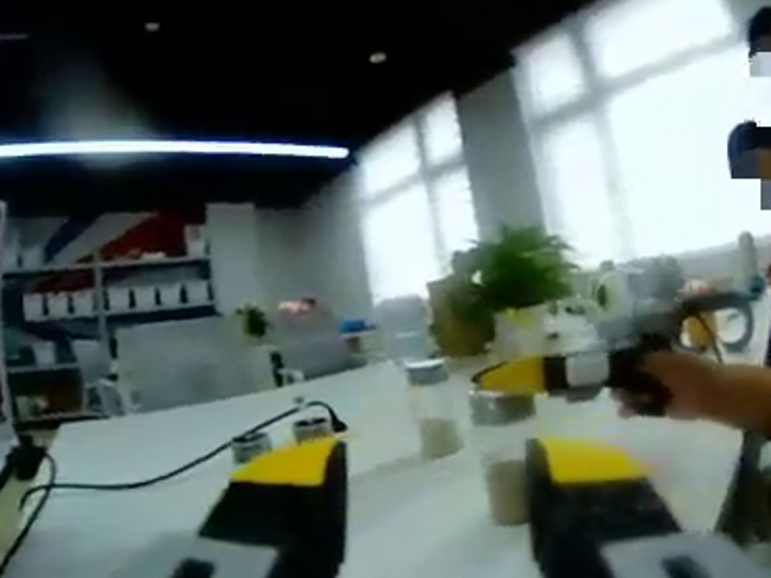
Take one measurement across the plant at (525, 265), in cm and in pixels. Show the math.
Actual span ~ 29.0 cm
Endpoints: (466, 277), (566, 258)
Apparent span = sqrt((566 - 466)**2 + (277 - 258)**2) = 102 px
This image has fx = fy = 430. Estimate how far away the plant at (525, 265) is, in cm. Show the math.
Distance from the camera = focal length * actual span / apparent span = 430 * 29.0 / 102 = 122.3 cm
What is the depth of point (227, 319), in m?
1.51
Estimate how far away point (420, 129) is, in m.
4.00
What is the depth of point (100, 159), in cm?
368.2
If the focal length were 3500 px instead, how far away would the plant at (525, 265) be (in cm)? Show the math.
Distance from the camera = focal length * actual span / apparent span = 3500 * 29.0 / 102 = 995.1 cm
